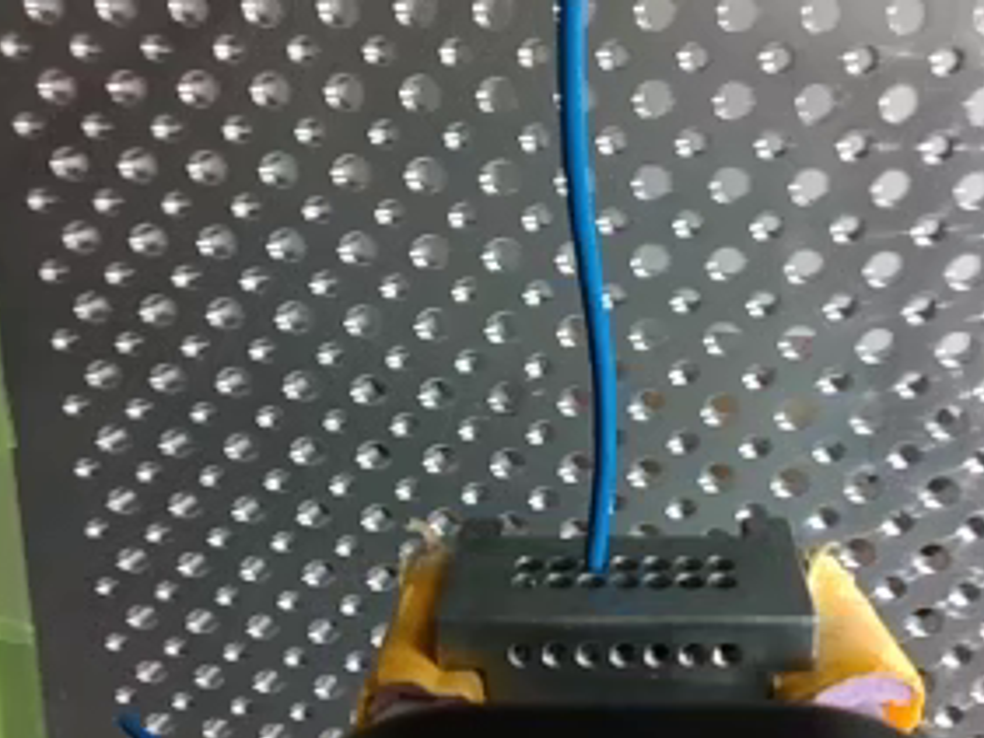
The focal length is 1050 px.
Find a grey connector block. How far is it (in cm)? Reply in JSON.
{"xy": [681, 627], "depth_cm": 11.5}
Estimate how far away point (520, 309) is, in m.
0.286
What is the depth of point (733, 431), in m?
0.290
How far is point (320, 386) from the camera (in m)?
0.302
